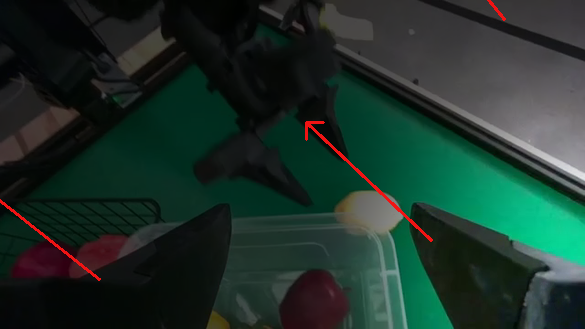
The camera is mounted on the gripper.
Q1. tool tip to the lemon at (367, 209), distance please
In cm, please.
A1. About 26 cm.

